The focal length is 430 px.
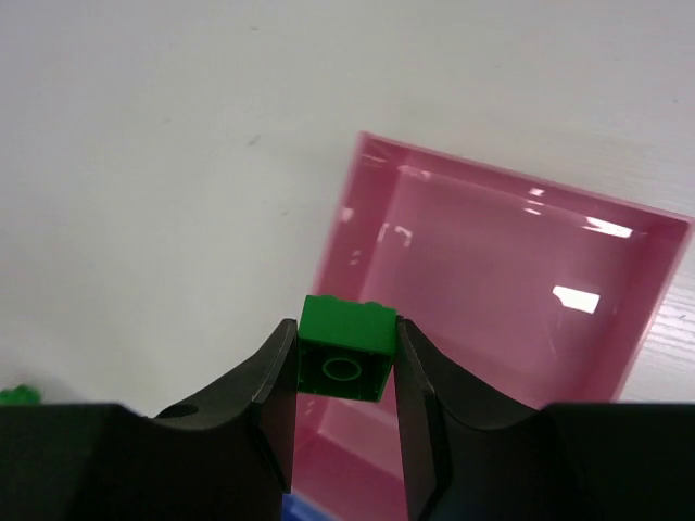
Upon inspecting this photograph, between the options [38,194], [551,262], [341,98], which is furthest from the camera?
[38,194]

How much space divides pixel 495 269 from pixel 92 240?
38.9cm

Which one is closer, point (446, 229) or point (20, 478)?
point (20, 478)

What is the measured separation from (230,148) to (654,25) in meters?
0.305

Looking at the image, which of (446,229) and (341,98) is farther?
(341,98)

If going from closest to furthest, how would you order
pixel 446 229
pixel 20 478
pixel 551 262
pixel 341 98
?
pixel 20 478 < pixel 551 262 < pixel 446 229 < pixel 341 98

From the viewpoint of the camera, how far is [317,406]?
1.031 feet

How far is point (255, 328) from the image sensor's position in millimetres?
356

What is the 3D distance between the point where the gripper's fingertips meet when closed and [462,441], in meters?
0.093

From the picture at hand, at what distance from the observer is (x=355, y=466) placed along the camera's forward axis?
31.0 cm

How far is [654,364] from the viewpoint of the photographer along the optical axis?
0.821 ft

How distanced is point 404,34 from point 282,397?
0.940 feet

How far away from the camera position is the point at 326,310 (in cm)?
13.8

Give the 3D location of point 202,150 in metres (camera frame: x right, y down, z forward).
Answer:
(-0.134, -0.101, 0.373)

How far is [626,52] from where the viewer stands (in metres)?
0.252

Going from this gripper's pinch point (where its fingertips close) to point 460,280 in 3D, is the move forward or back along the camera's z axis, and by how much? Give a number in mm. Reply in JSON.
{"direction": "forward", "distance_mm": 141}

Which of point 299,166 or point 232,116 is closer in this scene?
point 299,166

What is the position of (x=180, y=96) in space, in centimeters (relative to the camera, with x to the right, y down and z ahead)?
(-15.7, -15.3, 38.1)

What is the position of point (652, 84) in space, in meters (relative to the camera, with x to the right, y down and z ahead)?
(0.174, -0.106, 0.247)

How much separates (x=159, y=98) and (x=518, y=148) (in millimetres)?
319

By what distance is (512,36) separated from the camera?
0.275 m

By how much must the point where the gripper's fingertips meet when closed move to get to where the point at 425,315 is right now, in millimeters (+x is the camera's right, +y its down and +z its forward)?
(52, 13, 151)

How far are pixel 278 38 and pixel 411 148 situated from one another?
18.5 cm

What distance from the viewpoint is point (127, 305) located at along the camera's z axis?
1.351ft

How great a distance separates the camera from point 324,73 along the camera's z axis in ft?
1.072

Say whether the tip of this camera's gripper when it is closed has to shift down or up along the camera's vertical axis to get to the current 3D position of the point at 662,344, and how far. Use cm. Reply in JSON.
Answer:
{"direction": "down", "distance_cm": 2.5}

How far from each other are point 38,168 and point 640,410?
57.5 centimetres
